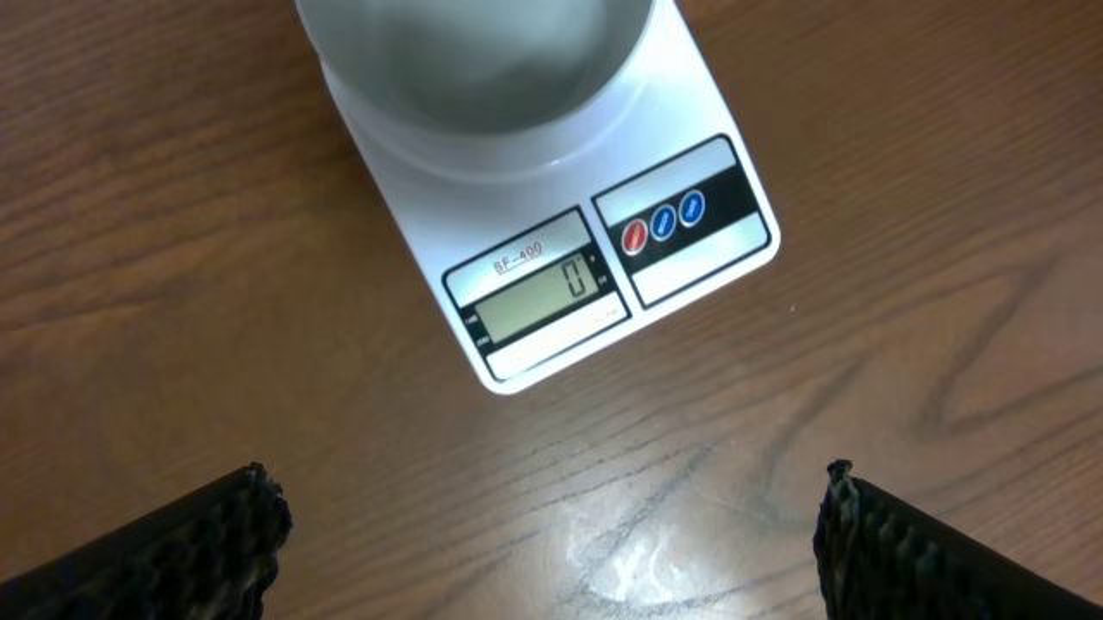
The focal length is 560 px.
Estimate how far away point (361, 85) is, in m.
0.19
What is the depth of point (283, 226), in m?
0.26
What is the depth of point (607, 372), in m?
0.27
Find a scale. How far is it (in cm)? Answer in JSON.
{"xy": [583, 221], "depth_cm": 24.3}
